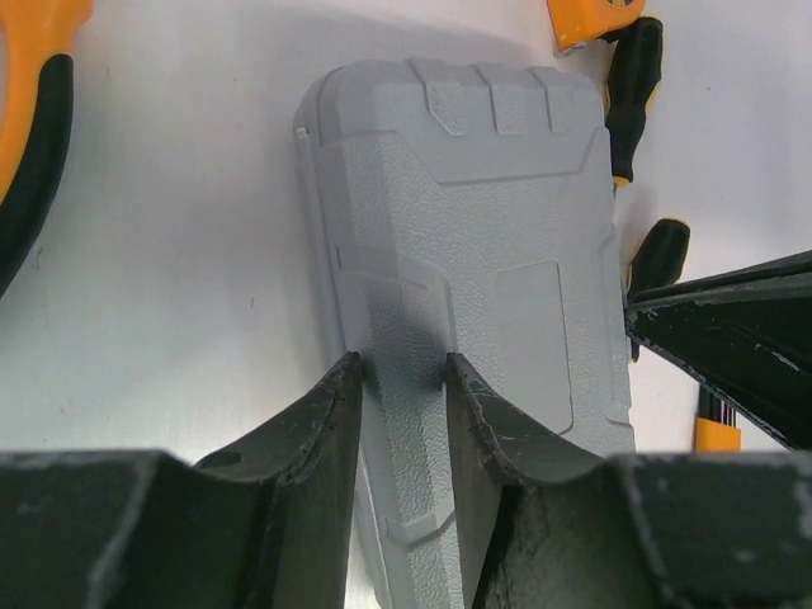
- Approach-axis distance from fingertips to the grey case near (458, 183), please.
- About 0.043 m along the axis.
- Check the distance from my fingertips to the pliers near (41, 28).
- 0.125 m from the fingertips.
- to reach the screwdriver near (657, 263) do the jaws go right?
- yes
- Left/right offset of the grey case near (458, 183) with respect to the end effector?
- 0.017 m right, roughly.
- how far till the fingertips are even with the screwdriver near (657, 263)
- That'd be 0.105 m.
